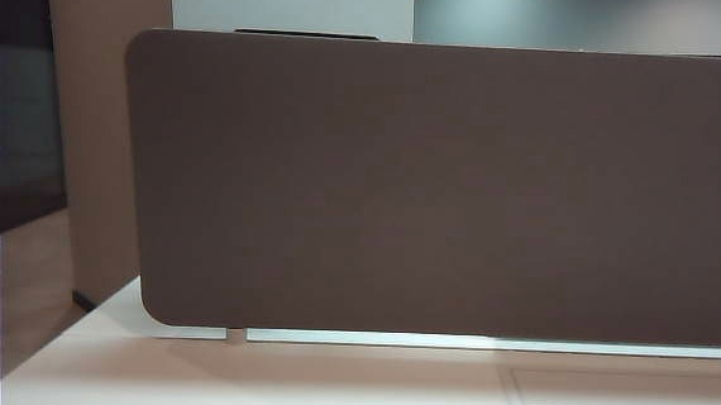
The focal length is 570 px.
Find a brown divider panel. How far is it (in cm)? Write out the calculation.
Pixel: (481, 189)
Edges: (462, 333), (473, 49)
Span in pixels = √((473 - 462)² + (333 - 49)²) = 284 px
True span ≈ 31.9 cm
Depth = focal length · true span / span in pixels = 570 · 31.9 / 284 = 64.0 cm
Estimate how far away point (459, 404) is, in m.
0.571
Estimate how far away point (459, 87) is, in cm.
58.3
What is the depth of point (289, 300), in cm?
65.9
